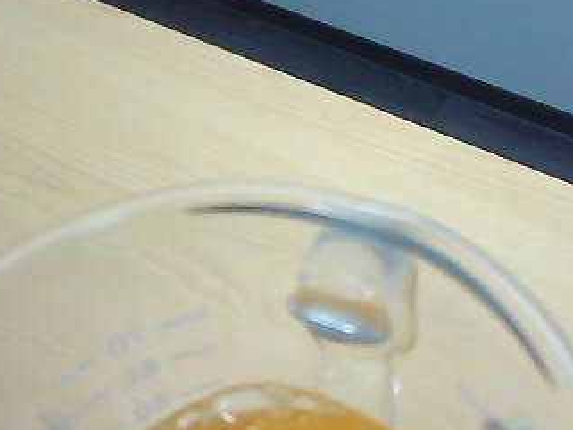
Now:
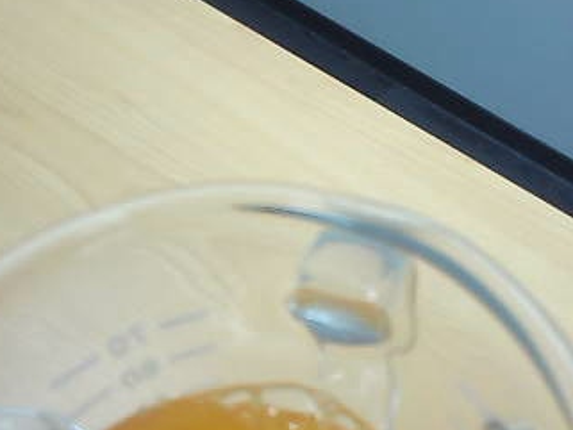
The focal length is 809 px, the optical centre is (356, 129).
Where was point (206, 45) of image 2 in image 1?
[238, 94]
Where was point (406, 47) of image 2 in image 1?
[455, 57]
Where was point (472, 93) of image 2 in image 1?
[529, 92]
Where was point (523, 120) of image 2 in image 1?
out of view
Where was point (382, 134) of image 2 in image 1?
[421, 152]
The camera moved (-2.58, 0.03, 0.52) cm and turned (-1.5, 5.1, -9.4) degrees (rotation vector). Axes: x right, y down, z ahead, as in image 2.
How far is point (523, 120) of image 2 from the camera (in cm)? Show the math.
Match in image 1: out of view, so can't triangulate
Depth by eye ≈ 182.4 cm
